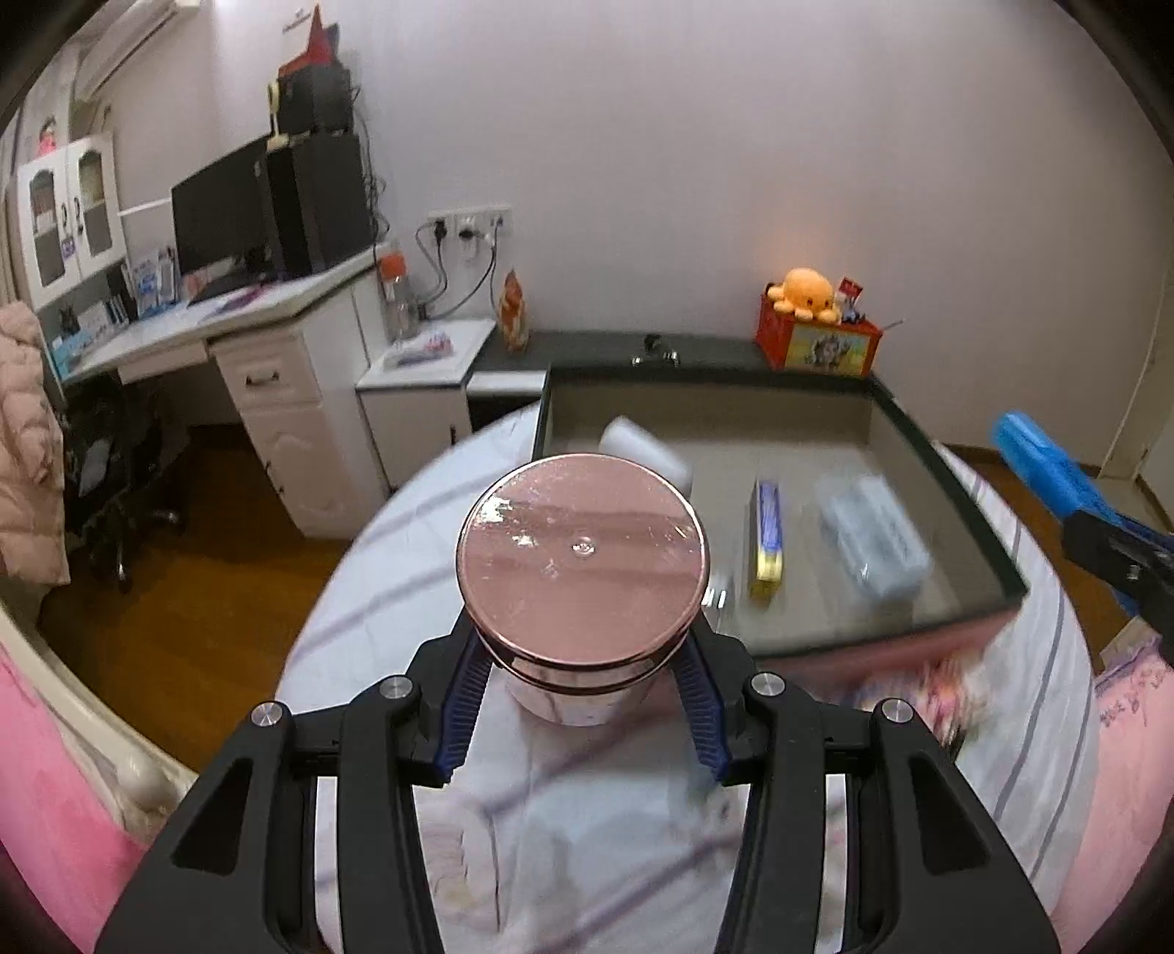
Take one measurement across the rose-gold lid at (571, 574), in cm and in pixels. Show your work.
Actual size: about 4.9 cm
Edge pixels: (467, 610), (703, 531)
Apparent size = sqrt((703 - 467)^2 + (610 - 531)^2) = 249 px
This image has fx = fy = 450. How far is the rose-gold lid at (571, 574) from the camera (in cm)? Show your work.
Distance from the camera = focal length * actual size / apparent size = 450 * 4.9 / 249 = 8.9 cm
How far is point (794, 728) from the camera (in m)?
0.062
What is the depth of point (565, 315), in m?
1.281
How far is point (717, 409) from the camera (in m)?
0.341
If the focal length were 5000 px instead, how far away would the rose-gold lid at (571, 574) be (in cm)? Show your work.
Distance from the camera = focal length * actual size / apparent size = 5000 * 4.9 / 249 = 98.4 cm
